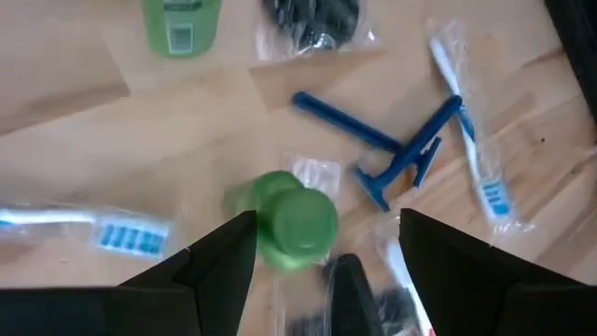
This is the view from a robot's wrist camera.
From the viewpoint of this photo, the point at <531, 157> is 292 millimeters away.
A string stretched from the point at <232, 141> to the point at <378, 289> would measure 139 millimeters.
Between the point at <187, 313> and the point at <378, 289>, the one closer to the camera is the point at <187, 313>.
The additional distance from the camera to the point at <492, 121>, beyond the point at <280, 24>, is 72 millimeters.
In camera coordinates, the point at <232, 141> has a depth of 186 millimeters.
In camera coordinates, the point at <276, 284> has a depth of 183 millimeters.
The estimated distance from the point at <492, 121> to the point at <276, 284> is 242 millimeters.
